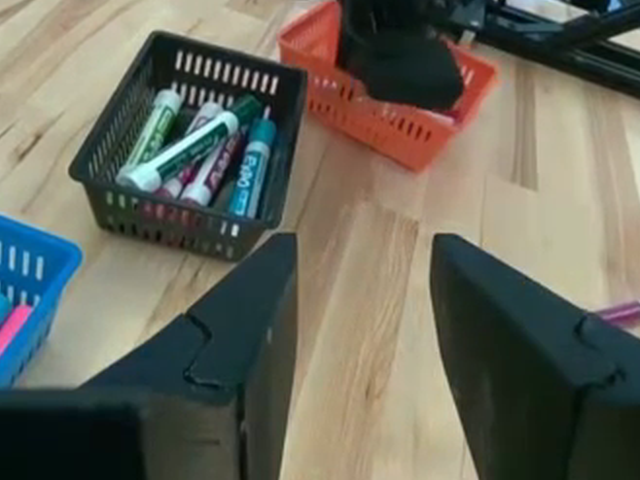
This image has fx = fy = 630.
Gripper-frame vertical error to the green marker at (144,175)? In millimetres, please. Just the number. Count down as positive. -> 77
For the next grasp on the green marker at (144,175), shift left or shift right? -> left
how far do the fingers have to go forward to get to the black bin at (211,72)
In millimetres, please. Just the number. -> 343
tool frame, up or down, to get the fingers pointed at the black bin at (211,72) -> down
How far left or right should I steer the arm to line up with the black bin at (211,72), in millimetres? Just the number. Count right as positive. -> -83
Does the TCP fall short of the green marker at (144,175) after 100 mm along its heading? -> Yep.
